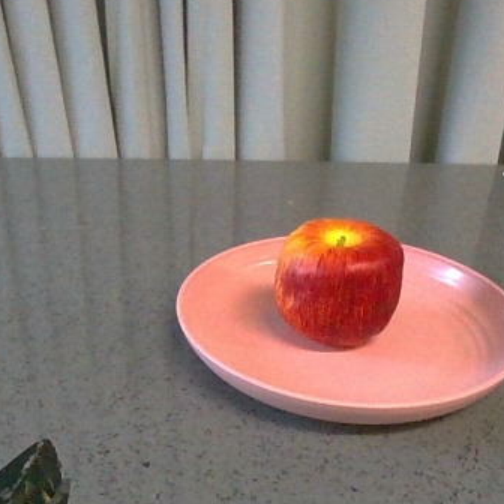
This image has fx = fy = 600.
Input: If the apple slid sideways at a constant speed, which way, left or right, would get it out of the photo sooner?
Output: right
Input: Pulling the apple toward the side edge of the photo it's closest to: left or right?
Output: right
